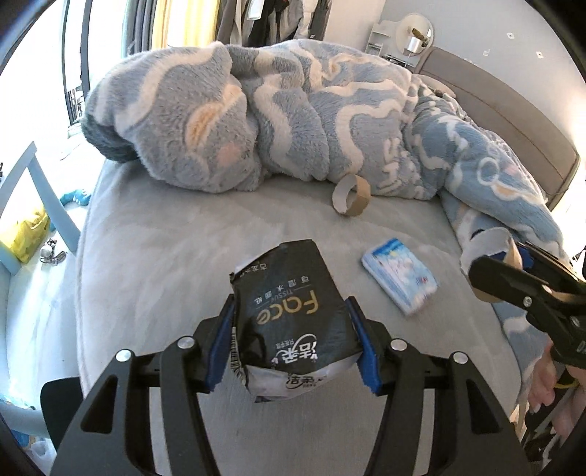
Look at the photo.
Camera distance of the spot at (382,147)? It's 0.240 m away.
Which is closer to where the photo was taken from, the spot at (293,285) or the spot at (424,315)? The spot at (293,285) is nearer the lens.
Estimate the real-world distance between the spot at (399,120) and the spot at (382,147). roughly 0.078 m
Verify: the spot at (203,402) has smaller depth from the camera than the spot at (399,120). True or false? true
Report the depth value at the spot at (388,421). Roughly 0.043 m.
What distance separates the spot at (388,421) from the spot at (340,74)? I'd say 0.338 m.
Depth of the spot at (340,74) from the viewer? The depth is 0.235 m.
